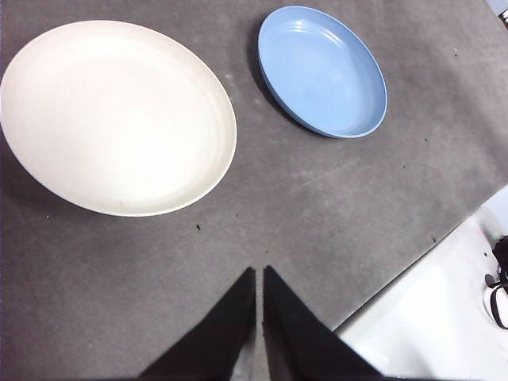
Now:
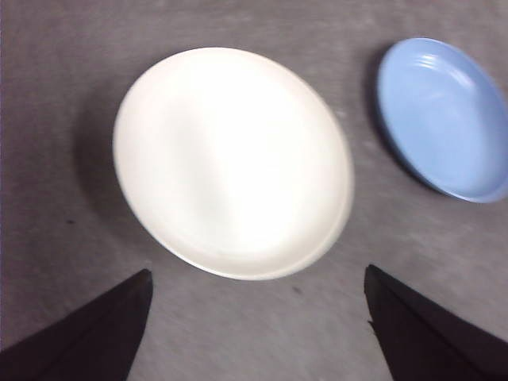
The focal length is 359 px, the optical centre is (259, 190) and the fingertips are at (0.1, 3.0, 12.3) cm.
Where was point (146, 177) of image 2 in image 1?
[38, 142]
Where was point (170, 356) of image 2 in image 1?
[80, 296]
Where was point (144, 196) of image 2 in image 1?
[36, 158]
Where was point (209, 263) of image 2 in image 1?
[107, 208]
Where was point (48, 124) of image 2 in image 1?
out of view
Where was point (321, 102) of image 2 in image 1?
[206, 65]
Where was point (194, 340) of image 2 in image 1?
[102, 278]
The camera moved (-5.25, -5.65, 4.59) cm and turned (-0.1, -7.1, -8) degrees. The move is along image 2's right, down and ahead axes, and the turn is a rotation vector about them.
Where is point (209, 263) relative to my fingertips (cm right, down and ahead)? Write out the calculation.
Match in image 1: (107, 208)
Lens distortion: small
With the camera's turn undone = (107, 208) rotated by (0.1, 7.1, 8) degrees = (156, 189)
Disparity in y = 189 - 263 = -74 px
Pixels from centre = 189 - 190 = -1 px
Depth = (focal length * move down - pixels from centre * move ahead) / disparity = (359 * (-5.65) - (-1) * 4.59) / (-74) = (-2028.35 - (-4.59)) / (-74) = -2023.76 / (-74) = 27.3 cm
Right of the camera = (x - centre x) * depth / focal length = (209 - 259) * 27.3 / 359 = -3.8 cm
Down from the camera = (y - centre y) * depth / focal length = (263 - 190) * 27.3 / 359 = 5.6 cm
Offset = (right, down, depth) - fingertips = (-3.8, 5.6, 27.3) - (0.1, 3.0, 12.3) = (-3.9, 2.6, 15.0) cm
Is that point where the fingertips would close? no
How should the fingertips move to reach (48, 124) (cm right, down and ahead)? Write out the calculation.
Match in image 1: out of view, so can't triangulate
Estimated depth ≈ 27.2 cm
Right of the camera = (x - centre x) * depth / focal length = (48 - 259) * 27.2 / 359 = -16.0 cm
Down from the camera = (y - centre y) * depth / focal length = (124 - 190) * 27.2 / 359 = -5.0 cm
Offset = (right, down, depth) - fingertips = (-16.0, -5.0, 27.2) - (0.1, 3.0, 12.3) = (-16.1, -8.0, 14.9) cm
Is that point where the fingertips would close? no
